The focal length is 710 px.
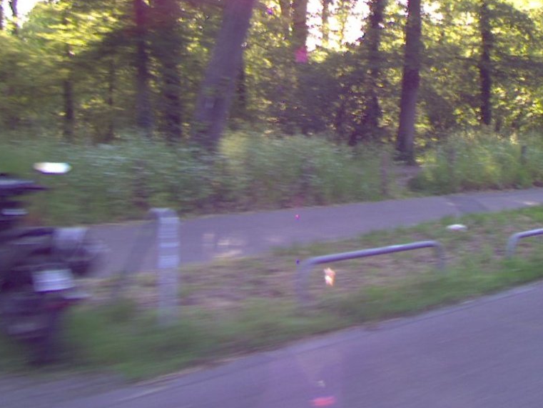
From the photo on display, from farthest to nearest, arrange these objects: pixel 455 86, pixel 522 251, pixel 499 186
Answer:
pixel 455 86 > pixel 499 186 > pixel 522 251

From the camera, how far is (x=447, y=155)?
15238 mm

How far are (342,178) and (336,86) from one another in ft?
28.5

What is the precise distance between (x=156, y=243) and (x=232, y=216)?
2.10m

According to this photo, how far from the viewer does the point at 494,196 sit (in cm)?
1372

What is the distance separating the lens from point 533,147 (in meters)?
16.9

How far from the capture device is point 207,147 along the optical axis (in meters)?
11.7

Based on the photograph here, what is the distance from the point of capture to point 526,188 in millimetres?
15284

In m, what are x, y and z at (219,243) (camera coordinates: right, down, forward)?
(-0.62, 0.44, 8.65)

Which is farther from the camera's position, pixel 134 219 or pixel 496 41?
pixel 496 41

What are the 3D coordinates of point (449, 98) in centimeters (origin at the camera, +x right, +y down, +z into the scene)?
(706, -400, 2765)

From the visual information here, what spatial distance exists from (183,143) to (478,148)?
9006 millimetres

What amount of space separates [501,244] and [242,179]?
4219mm

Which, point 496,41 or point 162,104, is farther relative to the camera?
point 496,41

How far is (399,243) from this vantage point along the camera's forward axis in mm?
9000

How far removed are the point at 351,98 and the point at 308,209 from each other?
11.5m

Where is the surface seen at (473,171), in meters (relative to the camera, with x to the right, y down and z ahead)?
(4.41, -0.68, 15.36)

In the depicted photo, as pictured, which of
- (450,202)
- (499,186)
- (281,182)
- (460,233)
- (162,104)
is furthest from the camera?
(162,104)

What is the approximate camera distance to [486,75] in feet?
83.1

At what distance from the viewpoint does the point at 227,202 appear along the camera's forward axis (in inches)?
440

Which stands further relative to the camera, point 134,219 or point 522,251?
point 134,219

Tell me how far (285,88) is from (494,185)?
8022 millimetres

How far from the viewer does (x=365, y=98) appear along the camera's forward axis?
69.4ft
